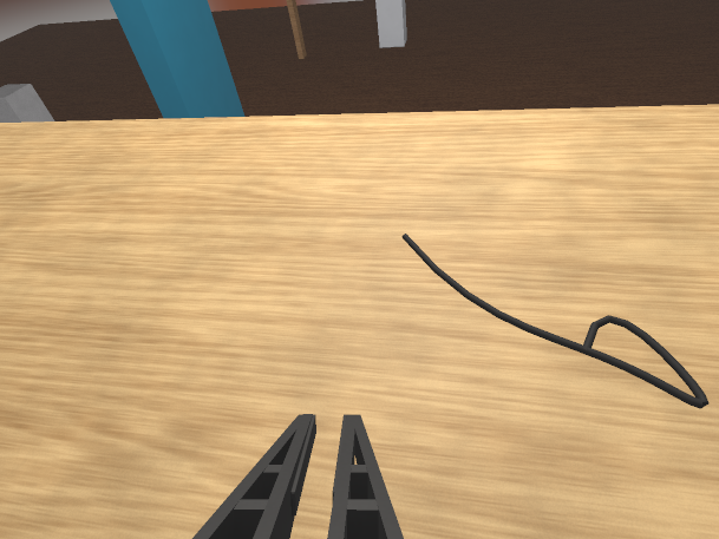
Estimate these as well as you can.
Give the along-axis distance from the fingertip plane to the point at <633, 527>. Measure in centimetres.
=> roughly 7 centimetres
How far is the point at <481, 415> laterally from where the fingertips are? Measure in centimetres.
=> 6 centimetres right
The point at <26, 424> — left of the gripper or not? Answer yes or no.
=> yes
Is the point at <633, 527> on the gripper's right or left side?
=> right
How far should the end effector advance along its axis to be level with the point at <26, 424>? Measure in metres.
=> roughly 0.14 metres
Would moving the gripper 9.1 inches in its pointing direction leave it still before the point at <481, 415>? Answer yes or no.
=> no
